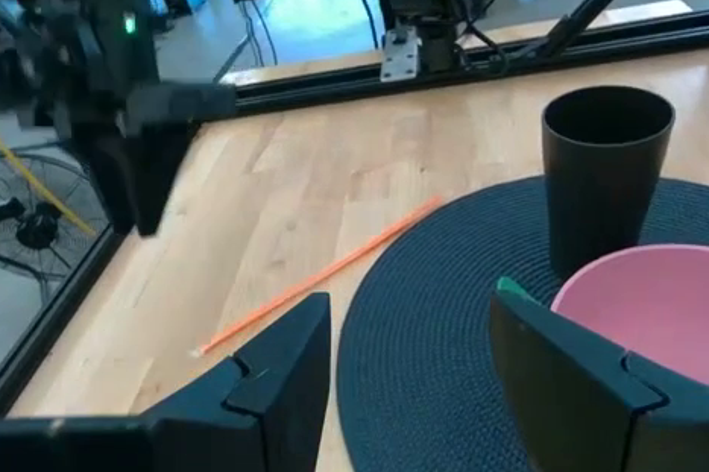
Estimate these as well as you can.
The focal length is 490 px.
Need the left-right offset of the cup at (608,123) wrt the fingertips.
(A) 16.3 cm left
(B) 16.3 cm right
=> (B)
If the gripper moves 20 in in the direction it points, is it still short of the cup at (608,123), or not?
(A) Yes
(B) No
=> (B)
